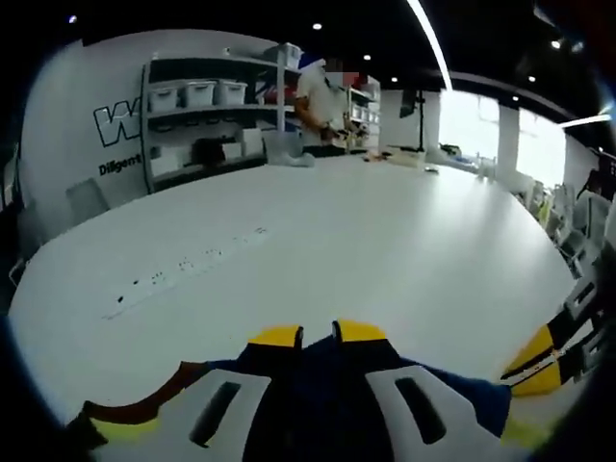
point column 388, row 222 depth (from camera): 333mm
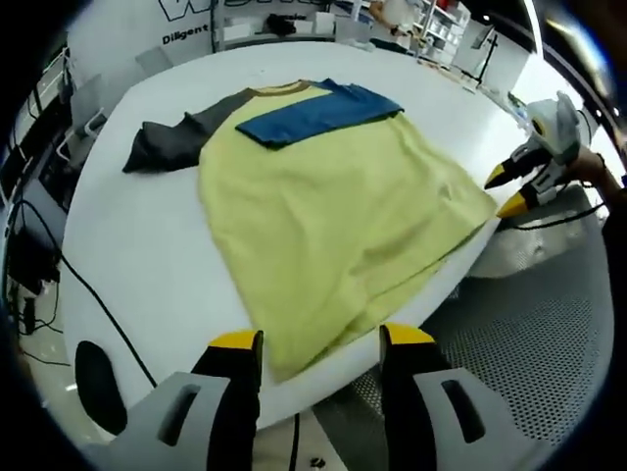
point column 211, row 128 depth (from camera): 244mm
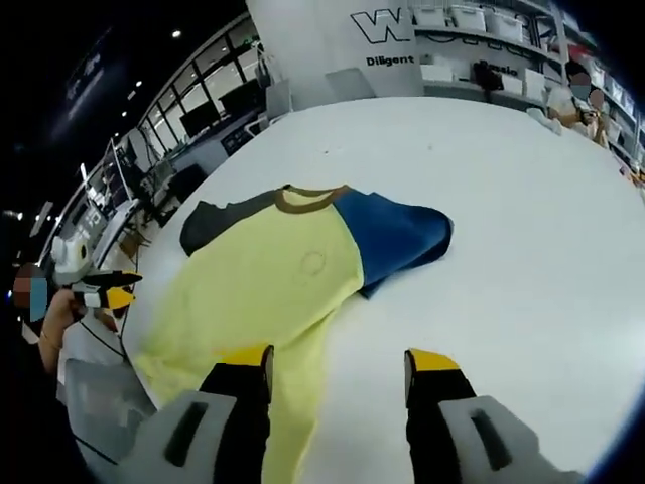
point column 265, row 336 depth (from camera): 202mm
